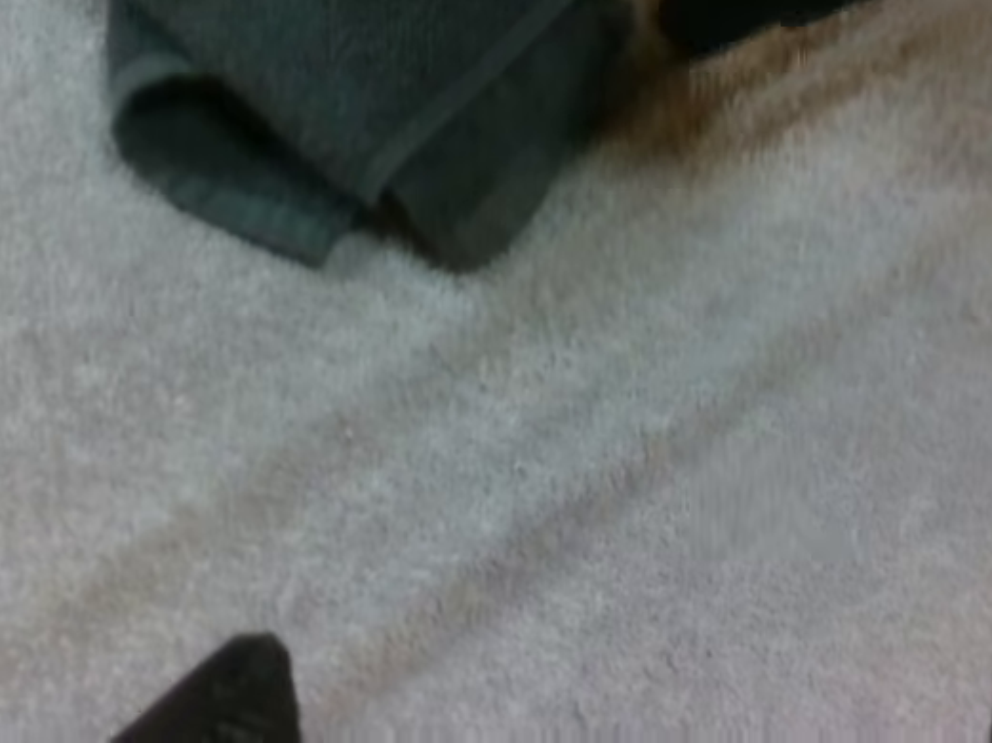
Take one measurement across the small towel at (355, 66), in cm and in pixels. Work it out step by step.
Actual size ≈ 15.4 cm
Endpoints: (108, 63), (609, 70)
Apparent size = sqrt((609 - 108)^2 + (70 - 63)^2) = 501 px
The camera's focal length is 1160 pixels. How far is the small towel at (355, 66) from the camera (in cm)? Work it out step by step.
Distance from the camera = focal length * actual size / apparent size = 1160 * 15.4 / 501 = 35.7 cm
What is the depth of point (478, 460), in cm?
32.2
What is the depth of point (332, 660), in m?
0.291
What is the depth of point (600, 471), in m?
0.328
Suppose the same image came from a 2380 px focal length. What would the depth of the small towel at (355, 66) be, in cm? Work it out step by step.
Distance from the camera = focal length * actual size / apparent size = 2380 * 15.4 / 501 = 73.2 cm
